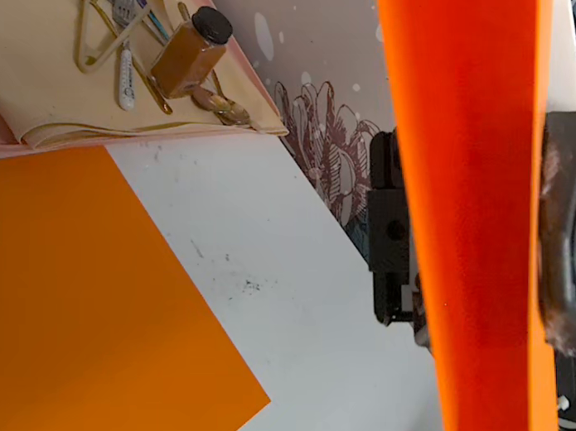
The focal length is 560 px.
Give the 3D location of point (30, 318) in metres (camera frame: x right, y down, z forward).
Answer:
(-0.182, 0.070, 0.505)

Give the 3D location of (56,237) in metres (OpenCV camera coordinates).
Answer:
(-0.182, 0.015, 0.554)

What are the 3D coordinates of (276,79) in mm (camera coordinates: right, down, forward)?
(-8, -192, 864)

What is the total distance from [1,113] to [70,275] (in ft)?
0.499

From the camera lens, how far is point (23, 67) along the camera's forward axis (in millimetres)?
622

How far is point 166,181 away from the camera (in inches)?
25.87

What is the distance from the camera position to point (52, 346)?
1.651 feet

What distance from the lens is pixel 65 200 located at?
0.577m

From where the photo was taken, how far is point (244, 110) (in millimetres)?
764

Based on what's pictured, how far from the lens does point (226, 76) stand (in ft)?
2.582

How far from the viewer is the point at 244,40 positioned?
2.892 feet

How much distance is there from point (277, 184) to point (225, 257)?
14.8cm

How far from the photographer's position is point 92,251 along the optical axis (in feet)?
1.853

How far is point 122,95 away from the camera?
67.3 cm
